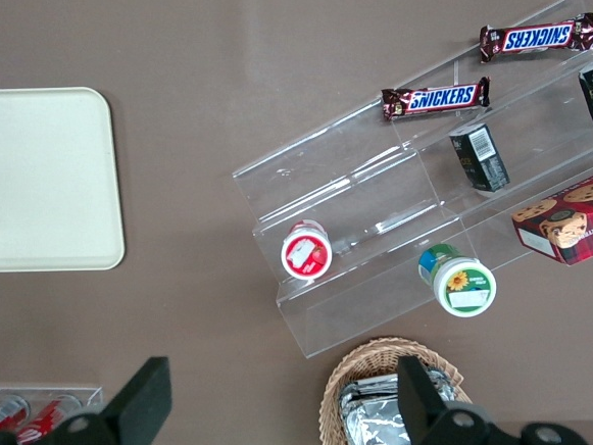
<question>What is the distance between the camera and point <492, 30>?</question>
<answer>49.5 centimetres or so.</answer>
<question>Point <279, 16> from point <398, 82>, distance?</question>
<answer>Best guess: 18.0 centimetres.</answer>
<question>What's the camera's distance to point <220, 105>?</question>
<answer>55.8 centimetres from the camera.</answer>
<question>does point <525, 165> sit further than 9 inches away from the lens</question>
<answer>Yes.</answer>
